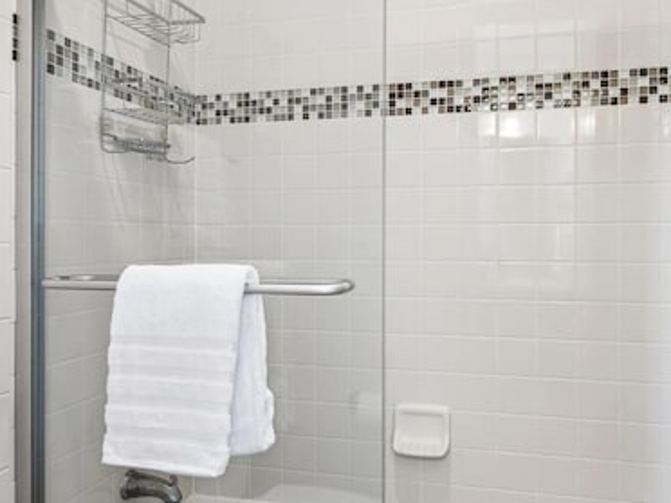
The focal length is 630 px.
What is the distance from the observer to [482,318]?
72.8 inches

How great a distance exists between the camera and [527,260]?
1.80m

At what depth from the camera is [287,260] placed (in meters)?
1.20

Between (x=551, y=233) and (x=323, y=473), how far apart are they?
38.4 inches

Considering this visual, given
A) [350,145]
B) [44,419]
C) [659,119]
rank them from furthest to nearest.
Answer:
[659,119] → [44,419] → [350,145]

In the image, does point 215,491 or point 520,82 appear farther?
point 520,82

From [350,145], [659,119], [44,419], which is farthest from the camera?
[659,119]

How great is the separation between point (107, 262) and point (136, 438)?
1.16ft

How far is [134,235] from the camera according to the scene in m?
1.29

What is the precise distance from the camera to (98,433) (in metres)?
1.33

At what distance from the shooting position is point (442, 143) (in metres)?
1.86

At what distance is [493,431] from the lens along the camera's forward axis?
6.08ft

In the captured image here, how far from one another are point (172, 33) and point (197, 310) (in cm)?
55

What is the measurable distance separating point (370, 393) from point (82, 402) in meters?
0.60

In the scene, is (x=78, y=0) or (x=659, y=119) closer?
(x=78, y=0)

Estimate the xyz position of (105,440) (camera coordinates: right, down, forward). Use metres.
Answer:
(-0.43, 0.36, 1.24)

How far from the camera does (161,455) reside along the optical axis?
3.88ft

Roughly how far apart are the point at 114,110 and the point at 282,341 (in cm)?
60

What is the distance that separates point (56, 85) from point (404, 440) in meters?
1.32

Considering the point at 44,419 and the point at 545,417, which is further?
the point at 545,417

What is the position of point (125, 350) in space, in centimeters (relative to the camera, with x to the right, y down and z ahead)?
(-39, 19, 121)

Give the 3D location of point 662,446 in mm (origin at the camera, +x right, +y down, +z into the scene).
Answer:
(911, 541, 1720)

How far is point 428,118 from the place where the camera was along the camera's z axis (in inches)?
73.6
